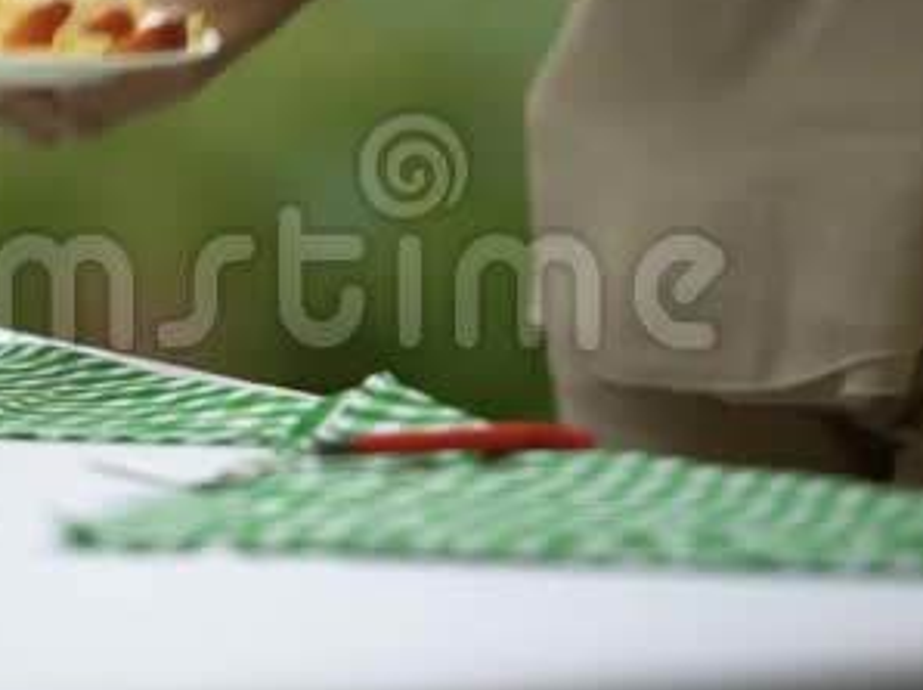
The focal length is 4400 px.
From the surface at [825, 586], how far is the surface at [726, 41]?
(A) 0.40 m
(B) 0.80 m
Answer: (B)
what's the real distance the surface at [295, 527] to the fork seen at [382, 447]
(A) 0.03 m
(B) 0.29 m
(C) 0.07 m
(D) 0.14 m
Answer: (D)
The fork seen at [382, 447] is how far from the camera?
(A) 1.91 m
(B) 0.98 m
Answer: (A)
depth from camera for the surface at [825, 586]
(A) 3.15 m
(B) 1.70 m
(C) 10.83 m
(D) 5.84 m
Answer: (B)
distance from camera to the surface at [726, 41]?
(A) 2.46 m
(B) 6.71 m
(C) 4.06 m
Answer: (A)
